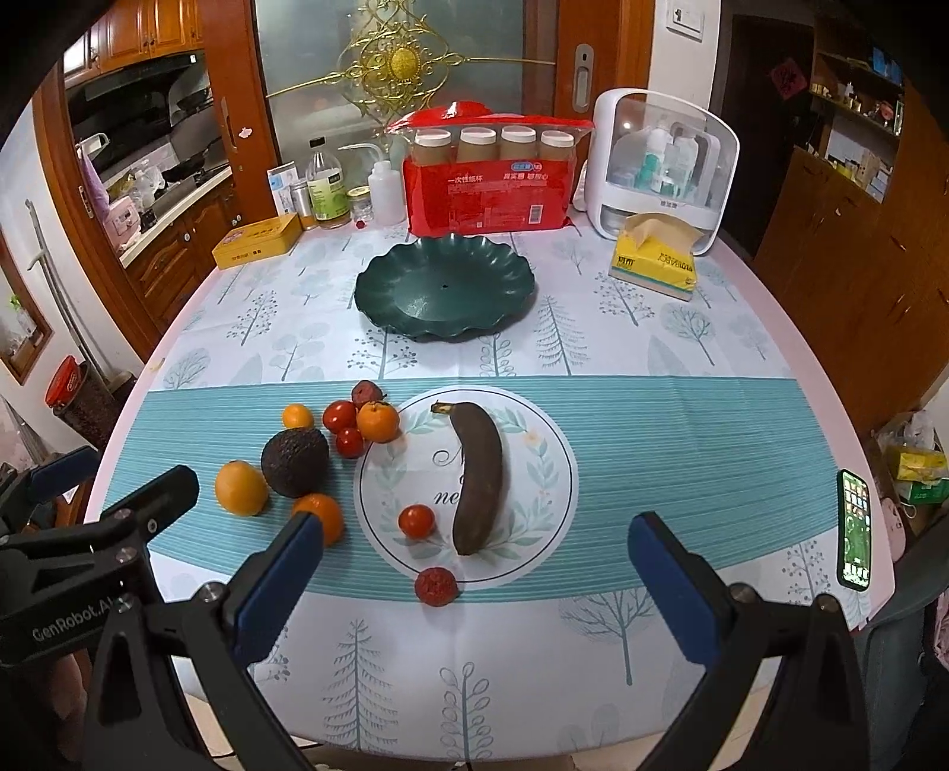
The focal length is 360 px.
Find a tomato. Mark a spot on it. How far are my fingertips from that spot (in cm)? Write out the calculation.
Where the fingertips would meet: at (478, 507), depth: about 12.9 cm
Tomato: at (416, 520), depth: about 27.2 cm
Ahead = object depth - fingertip depth = 27.2 - 12.9 = 14.3 cm
Right of the fingertips: about -4.7 cm
Down from the fingertips: about 5.2 cm
Total distance = sqrt(ahead^2 + right^2 + down^2) = sqrt(14.3^2 + (-4.7)^2 + 5.2^2) = 15.9 cm
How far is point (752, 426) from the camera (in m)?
0.340
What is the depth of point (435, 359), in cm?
40.2
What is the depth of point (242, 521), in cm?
28.6
